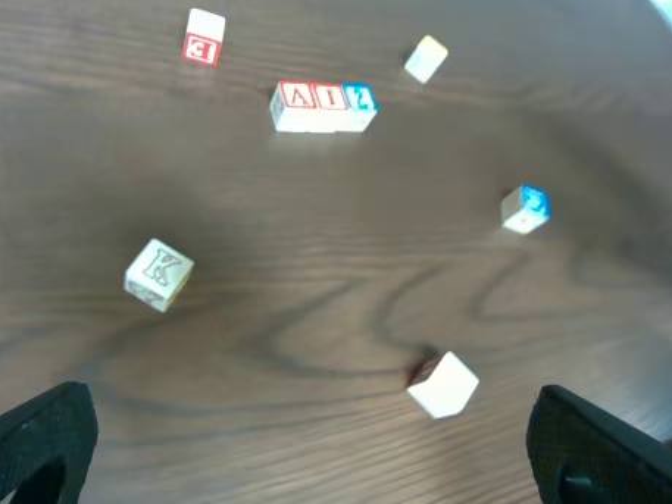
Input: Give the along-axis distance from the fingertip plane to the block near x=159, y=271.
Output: Around 18.4 cm forward.
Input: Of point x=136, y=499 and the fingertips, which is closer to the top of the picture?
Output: The fingertips are nearer the top of the picture than point x=136, y=499.
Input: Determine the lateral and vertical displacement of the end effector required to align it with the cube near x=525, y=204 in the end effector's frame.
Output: In the gripper frame, pointing the fingers straight at the cube near x=525, y=204 calls for a shift of 20.0 cm right and 9.2 cm down.
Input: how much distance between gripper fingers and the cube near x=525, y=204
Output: Around 40.4 cm, I'd say.
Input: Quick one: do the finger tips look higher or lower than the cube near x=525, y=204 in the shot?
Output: The finger tips are lower in the shot.
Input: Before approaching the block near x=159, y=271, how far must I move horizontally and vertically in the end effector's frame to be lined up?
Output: It's 9.1 cm left and 7.4 cm down in the gripper's frame.
